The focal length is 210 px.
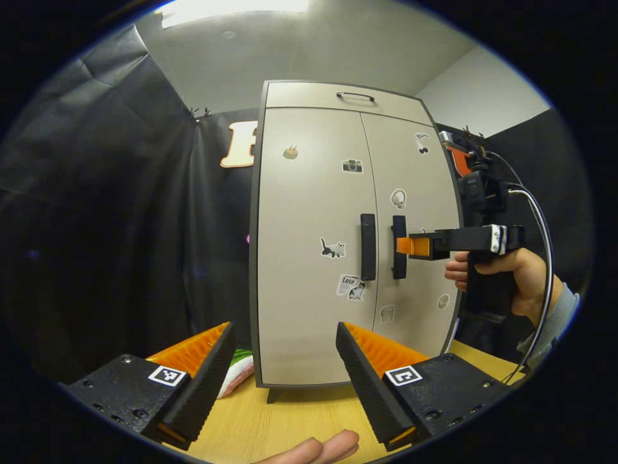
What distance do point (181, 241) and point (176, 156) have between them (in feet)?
1.41

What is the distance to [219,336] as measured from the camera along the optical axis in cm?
11.6

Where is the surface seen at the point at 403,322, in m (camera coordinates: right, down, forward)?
(0.227, 0.235, 0.403)

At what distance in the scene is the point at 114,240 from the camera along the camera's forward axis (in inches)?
14.94

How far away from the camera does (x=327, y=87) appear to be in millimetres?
458

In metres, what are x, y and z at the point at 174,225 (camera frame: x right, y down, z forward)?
(-0.545, -0.034, 0.708)

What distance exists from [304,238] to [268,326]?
22.0 centimetres

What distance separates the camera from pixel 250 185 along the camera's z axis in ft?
2.69

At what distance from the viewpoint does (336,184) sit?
41.7cm

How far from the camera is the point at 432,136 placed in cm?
46.0

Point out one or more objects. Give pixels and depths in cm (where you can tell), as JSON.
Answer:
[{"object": "cabinet", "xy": [319, 258], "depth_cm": 39.9}, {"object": "bench", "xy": [261, 425]}]

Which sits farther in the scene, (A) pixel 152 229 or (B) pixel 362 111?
(A) pixel 152 229

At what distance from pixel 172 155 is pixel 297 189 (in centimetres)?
64.0

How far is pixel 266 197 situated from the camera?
0.40 m

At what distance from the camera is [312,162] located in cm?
41.9

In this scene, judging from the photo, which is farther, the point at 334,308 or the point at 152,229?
the point at 152,229

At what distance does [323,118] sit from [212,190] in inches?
23.44

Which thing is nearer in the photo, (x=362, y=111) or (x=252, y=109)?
(x=362, y=111)
